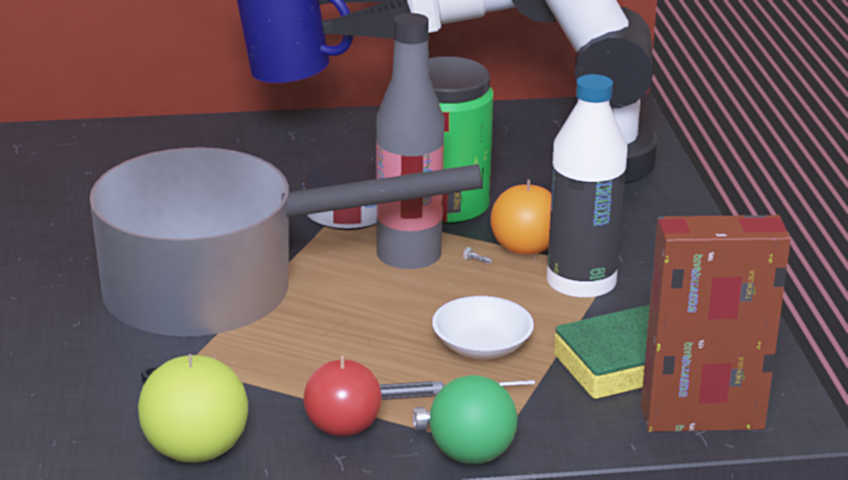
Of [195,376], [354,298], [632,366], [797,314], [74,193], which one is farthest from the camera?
[797,314]

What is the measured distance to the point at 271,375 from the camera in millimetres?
1399

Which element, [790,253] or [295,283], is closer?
[295,283]

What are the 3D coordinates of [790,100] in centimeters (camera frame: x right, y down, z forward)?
(83.8, -31.9, 390.5)

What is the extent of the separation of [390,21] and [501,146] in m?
0.211

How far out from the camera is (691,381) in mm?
1316

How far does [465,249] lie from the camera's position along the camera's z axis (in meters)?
1.560

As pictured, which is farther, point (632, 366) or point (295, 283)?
point (295, 283)

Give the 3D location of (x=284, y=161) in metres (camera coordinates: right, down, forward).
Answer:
(-0.142, -0.080, 1.734)

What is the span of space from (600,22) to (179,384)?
602mm

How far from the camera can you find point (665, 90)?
394.4 cm

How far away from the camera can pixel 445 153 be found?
1.581 m

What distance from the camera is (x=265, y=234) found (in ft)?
4.716

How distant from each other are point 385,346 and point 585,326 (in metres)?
0.169

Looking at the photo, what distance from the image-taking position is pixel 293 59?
5.464 feet

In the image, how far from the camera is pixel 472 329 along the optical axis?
4.777ft

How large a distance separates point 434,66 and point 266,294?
0.286m
